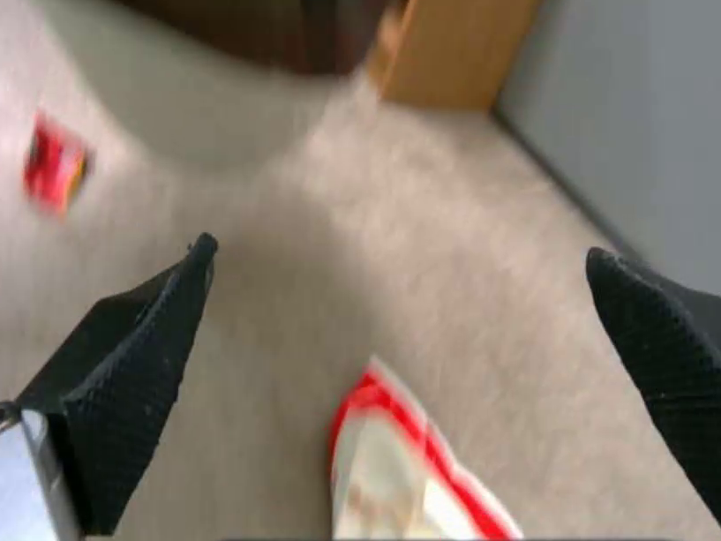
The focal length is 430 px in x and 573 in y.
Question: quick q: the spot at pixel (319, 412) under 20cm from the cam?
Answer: Nope.

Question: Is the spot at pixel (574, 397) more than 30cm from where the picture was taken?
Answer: Yep.

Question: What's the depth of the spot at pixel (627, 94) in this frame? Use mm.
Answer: Depth: 674mm.

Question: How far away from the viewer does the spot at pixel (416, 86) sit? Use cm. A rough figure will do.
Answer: Depth: 71cm.

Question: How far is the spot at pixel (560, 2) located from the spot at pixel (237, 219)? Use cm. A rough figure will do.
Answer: 64cm

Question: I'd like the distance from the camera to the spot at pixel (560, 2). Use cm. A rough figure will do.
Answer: The depth is 74cm.

